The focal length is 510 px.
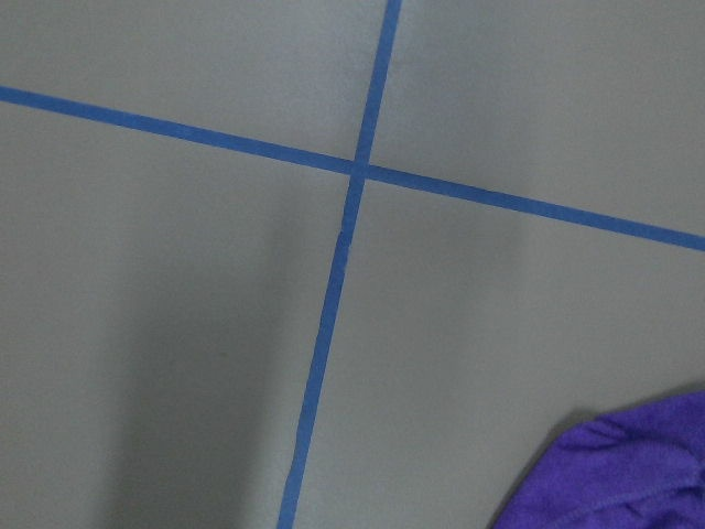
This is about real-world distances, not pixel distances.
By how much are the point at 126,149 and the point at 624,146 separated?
33.5 cm

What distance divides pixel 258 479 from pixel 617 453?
227 millimetres

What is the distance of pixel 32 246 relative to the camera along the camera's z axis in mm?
327

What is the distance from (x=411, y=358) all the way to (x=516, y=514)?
115mm

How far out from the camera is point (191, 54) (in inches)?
13.42

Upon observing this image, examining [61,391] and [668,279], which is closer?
[61,391]

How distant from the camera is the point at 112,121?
33.4 centimetres

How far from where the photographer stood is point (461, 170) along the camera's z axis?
1.125ft

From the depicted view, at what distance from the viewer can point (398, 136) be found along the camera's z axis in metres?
0.343

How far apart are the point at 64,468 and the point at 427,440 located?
0.230 metres

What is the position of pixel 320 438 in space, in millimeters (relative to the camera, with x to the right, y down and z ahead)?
(-22, 113, 327)

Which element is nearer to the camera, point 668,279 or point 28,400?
point 28,400

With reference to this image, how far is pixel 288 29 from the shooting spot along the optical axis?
34.4 centimetres

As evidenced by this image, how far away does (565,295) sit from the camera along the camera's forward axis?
13.41 inches

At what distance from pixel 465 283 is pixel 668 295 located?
0.455 feet

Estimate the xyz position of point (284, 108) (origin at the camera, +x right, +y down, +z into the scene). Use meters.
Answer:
(-0.046, -0.103, 0.340)

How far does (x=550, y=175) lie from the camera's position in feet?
1.134

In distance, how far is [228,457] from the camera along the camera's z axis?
0.323 meters

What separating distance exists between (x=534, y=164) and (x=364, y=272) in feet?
0.451

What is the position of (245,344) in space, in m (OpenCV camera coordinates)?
(-0.070, 0.053, 0.328)
